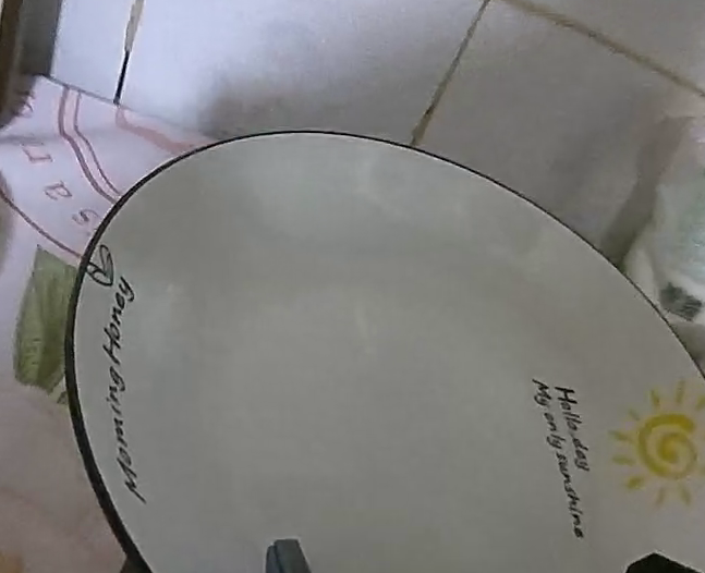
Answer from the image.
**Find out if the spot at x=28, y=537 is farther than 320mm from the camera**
No.

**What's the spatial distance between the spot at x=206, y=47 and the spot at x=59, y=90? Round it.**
Approximately 8cm.

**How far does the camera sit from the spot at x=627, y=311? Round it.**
Approximately 26cm.

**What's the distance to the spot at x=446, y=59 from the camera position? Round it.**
Approximately 39cm.

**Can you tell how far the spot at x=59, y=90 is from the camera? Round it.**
Approximately 40cm.

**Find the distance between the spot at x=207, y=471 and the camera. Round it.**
Approximately 18cm.

